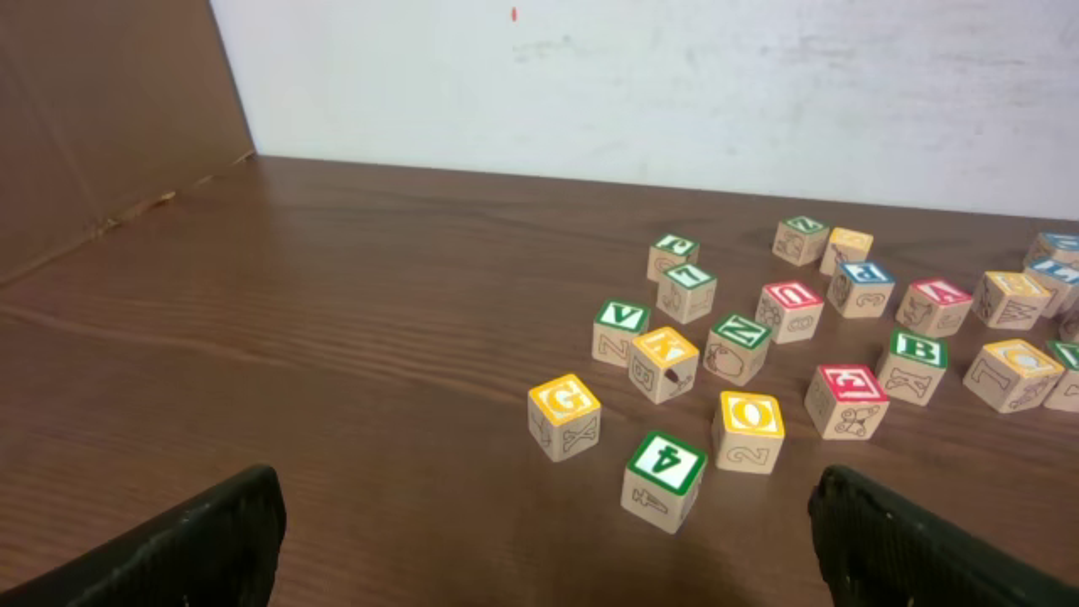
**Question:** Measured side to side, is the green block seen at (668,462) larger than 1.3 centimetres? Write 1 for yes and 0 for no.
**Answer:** 1

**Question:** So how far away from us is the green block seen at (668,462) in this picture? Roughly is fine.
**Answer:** 0.26 metres

